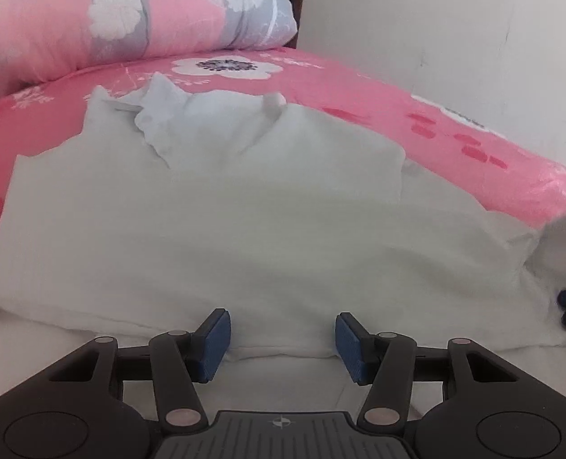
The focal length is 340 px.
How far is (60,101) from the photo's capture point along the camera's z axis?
42.2 cm

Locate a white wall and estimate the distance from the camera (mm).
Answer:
(461,36), 1107 mm

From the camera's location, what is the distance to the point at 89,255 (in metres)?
0.18

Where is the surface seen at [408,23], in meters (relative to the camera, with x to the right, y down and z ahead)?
(0.581, -0.968, 1.275)

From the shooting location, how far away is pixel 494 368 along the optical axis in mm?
72

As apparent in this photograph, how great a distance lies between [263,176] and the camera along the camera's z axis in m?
0.27

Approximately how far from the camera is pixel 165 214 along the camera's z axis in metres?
0.22

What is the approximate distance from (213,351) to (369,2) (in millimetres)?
1813

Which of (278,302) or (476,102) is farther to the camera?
(476,102)

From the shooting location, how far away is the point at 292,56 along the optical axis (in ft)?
2.67

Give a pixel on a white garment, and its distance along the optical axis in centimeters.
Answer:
(214, 224), 21.4 centimeters

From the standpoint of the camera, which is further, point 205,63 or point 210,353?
point 205,63

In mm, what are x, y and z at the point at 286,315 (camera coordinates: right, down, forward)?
(2, 42, 162)

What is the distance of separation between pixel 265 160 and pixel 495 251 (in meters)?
0.20

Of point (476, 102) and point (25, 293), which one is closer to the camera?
point (25, 293)

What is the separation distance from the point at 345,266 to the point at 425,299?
0.05 m

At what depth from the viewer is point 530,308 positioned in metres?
0.18

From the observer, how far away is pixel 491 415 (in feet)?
0.17

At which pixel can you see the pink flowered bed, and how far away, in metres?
(371, 94), 0.597 metres

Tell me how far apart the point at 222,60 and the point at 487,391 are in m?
0.79
